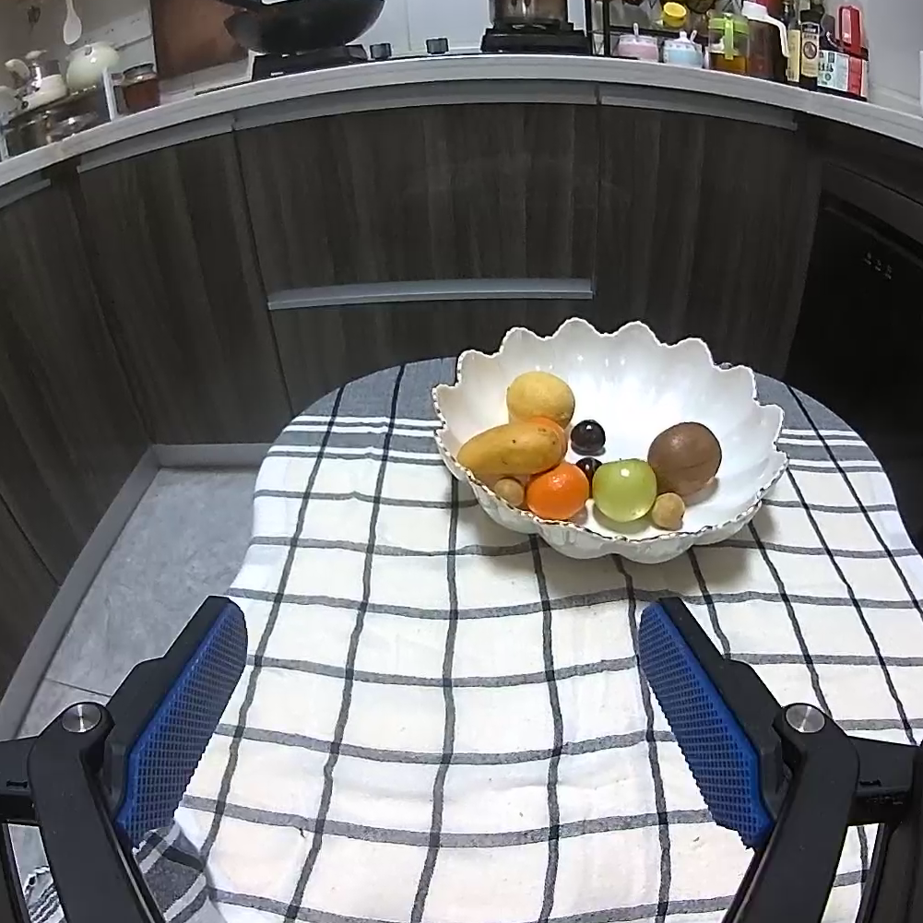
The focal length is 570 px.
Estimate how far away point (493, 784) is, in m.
0.263
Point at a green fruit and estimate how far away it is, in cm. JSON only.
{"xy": [625, 487], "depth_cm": 38.3}
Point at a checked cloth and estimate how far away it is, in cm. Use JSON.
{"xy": [441, 808], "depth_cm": 25.4}
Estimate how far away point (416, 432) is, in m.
0.524
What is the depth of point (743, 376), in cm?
44.3
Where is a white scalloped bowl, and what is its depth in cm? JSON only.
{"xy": [635, 384], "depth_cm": 51.6}
